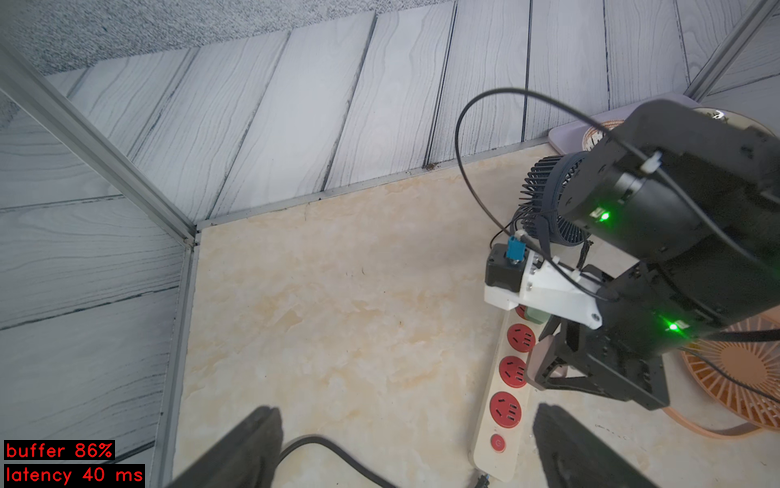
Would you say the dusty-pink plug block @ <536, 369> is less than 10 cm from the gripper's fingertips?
No.

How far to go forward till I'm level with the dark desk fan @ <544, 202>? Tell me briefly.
About 31.2 cm, forward only.

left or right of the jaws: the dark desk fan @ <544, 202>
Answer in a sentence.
That's right.

